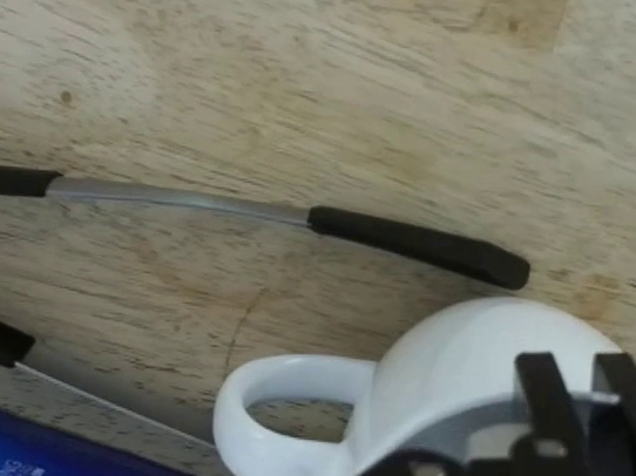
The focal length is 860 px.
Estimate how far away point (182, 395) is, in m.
0.30
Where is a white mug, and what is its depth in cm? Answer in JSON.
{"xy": [442, 375], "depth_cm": 20.3}
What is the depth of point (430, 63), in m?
0.26
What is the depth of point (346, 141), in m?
0.27
